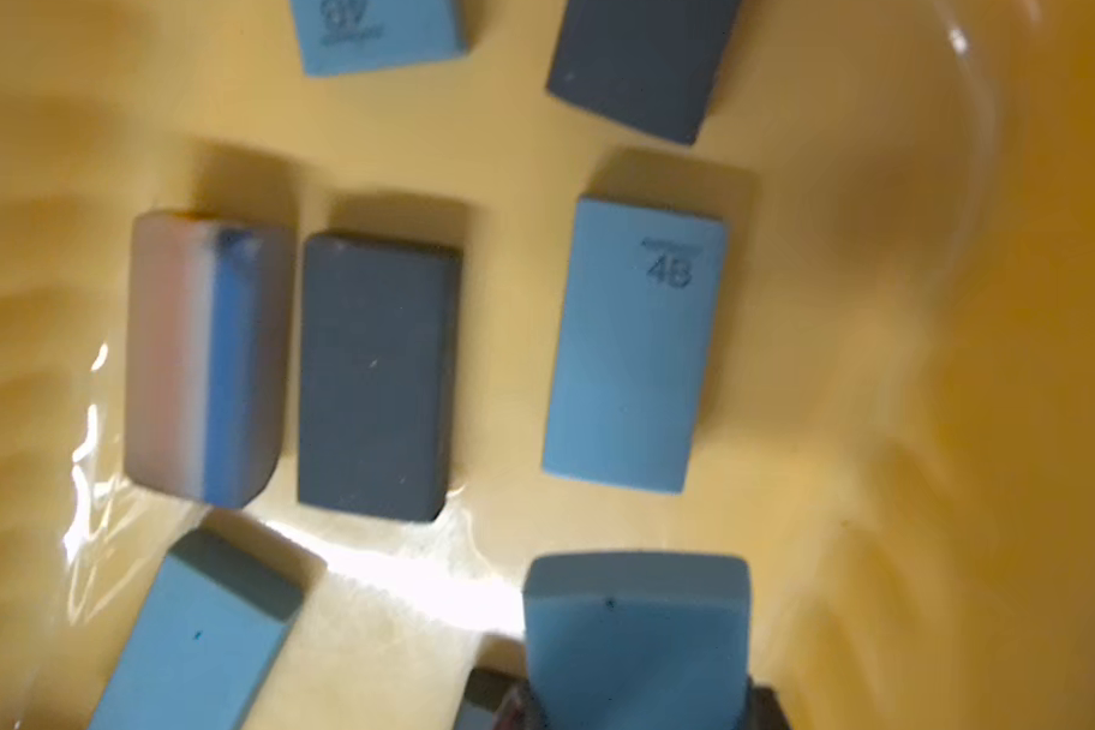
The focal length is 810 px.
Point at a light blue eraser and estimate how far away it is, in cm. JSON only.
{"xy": [648, 257], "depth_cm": 12.8}
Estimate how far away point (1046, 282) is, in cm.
11.6
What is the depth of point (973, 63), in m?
0.127
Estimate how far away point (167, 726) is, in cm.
15.0
